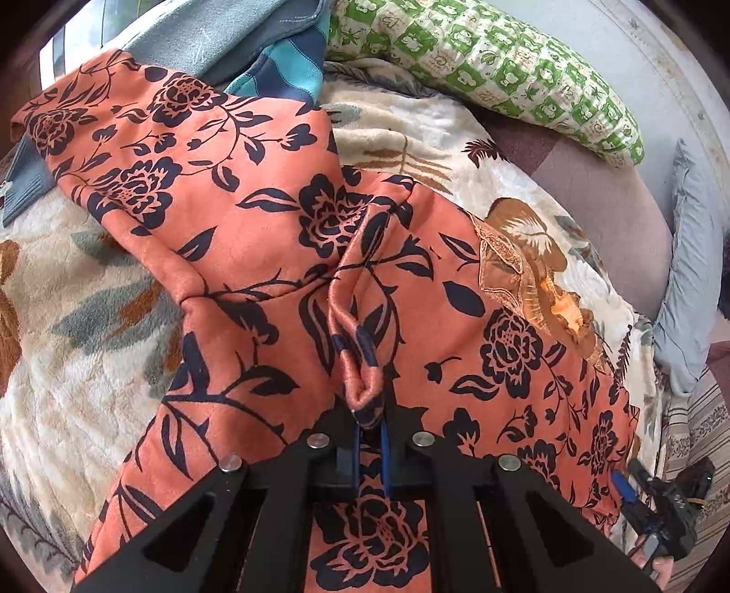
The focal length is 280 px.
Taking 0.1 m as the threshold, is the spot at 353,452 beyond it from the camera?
No
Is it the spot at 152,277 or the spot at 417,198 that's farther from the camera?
The spot at 417,198
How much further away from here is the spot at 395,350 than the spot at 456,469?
0.073 m
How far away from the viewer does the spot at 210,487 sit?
0.055 m
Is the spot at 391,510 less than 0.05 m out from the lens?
No
